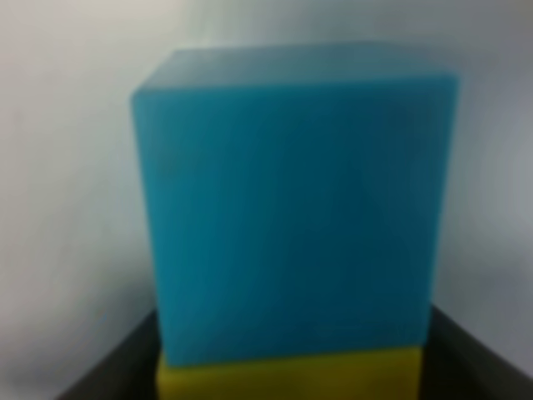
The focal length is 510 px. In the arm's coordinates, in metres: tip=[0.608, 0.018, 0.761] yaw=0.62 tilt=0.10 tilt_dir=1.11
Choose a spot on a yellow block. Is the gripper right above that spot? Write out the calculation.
Yellow block: at (288, 376)
Going straight down, the gripper lands at: (278, 327)
Error right in the image ≈ -0.002 m
Error up in the image ≈ 0.005 m (as if seen from straight overhead; perspective puts the point's pixel below the landing spot)
Image right, in the arm's axes = (cos(yaw), sin(yaw)) = (cos(0.62), sin(0.62)) = (0.814, 0.581)
Image up, in the arm's axes = (-sin(yaw), cos(yaw)) = (-0.581, 0.814)
Move = error right · image right + error up · image up = -0.002 · (0.814, 0.581) + 0.005 · (-0.581, 0.814) = (-0.005, 0.003) m
New position = tip + move = (0.608, 0.018) + (-0.005, 0.003) = (0.603, 0.021) m
Length of the move = √((-0.005)² + 0.003²) = 0.006 m
Lined up (within 0.02 m)? 0.006 < 0.02, so yes
